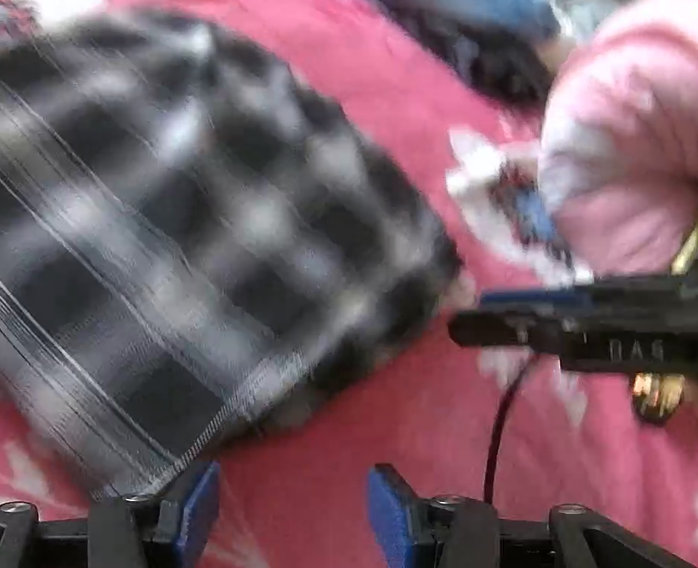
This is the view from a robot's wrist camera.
(1) From where this photo was taken, how far away is the pink sleeve located at (693, 115)? Use cm. Reply in plain English.
Solution: Approximately 33.9 cm.
(2) Give the depth of the folded plaid garment located at (136, 226) relative to the camera. Use cm. Reply in plain English.
Solution: The camera is 20.4 cm from the folded plaid garment located at (136, 226).
(3) The spot at pixel (80, 505): less than 30 cm from camera? (Y/N)
Solution: Y
(4) Between the spot at pixel (285, 483) and the spot at pixel (310, 177), what's closest to the camera? Reply in plain English.
Solution: Closer: the spot at pixel (285, 483)
(5) Find the real distance, not the image one, between the pink sleeve located at (693, 115) and the folded plaid garment located at (136, 226). Use cm. Reply in plain English.
Solution: About 37.9 cm.
(6) Of the spot at pixel (416, 405) and the spot at pixel (479, 34), which has the smaller depth? Reply in plain English.
Solution: Going with the spot at pixel (416, 405).
